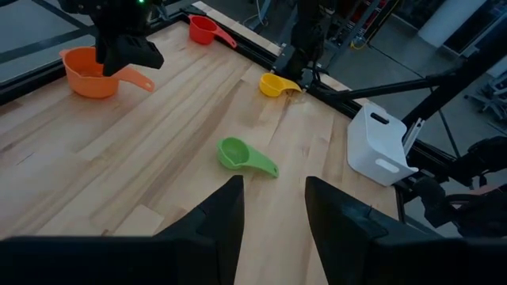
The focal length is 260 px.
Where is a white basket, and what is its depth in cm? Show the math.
Pixel: (375, 130)
Edge pixels: (348, 125), (415, 172)
Apparent size = √((415 − 348)² + (172 − 125)²) = 82 px
Actual size ≈ 20.2 cm
Depth = focal length × actual size ÷ apparent size = 260 × 20.2 ÷ 82 = 64.0 cm
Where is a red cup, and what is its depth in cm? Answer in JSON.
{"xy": [204, 28], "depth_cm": 71.3}
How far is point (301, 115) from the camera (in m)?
0.672
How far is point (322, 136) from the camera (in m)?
0.651
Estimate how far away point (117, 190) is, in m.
0.367
